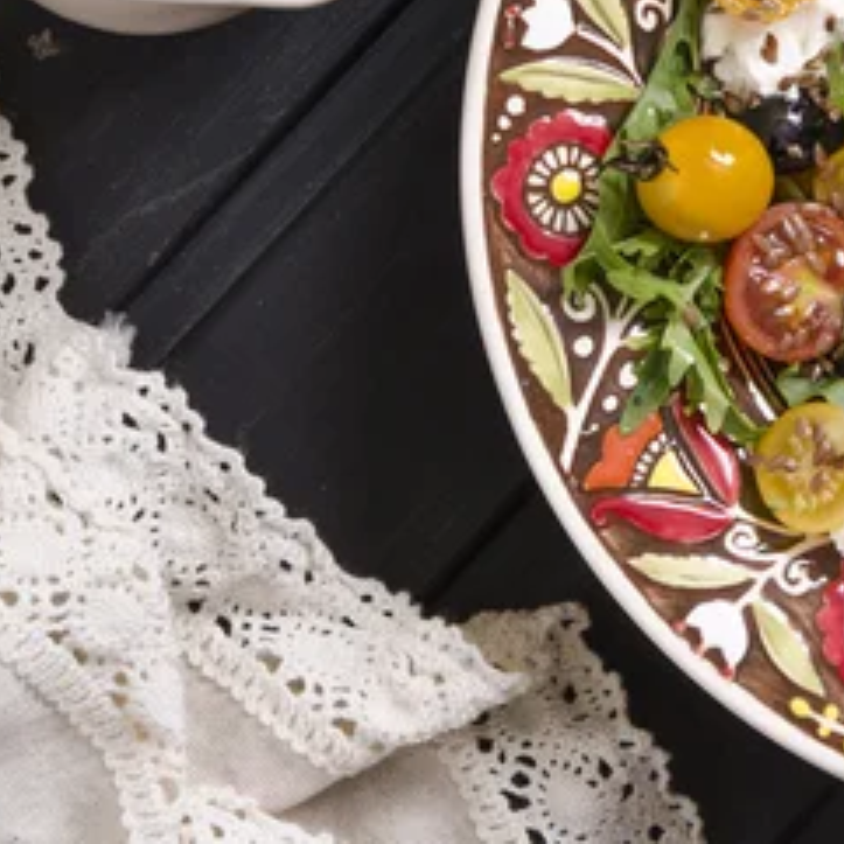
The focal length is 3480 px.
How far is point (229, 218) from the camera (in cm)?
75.0
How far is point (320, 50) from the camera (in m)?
0.75
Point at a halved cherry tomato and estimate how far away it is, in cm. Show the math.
Position in the image: (789, 281)
Edge pixels: (768, 358), (814, 204)
Size in pixels = sqrt((814 - 768)^2 + (358 - 204)^2) = 161 px
True size ≈ 3.2 cm
Depth = focal length * true size / size in pixels = 3480 * 3.2 / 161 = 69.2 cm
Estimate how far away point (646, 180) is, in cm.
68.1
